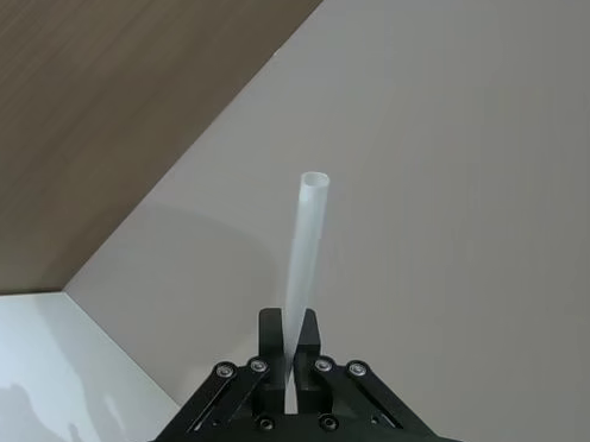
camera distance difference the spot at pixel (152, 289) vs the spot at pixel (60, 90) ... 31 centimeters.
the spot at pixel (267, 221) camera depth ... 71 centimeters.
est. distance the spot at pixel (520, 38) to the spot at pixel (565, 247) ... 30 centimeters.
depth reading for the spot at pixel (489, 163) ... 68 centimeters.
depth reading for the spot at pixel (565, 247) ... 66 centimeters.
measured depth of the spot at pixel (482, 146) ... 68 centimeters.
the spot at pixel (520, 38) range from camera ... 68 centimeters.
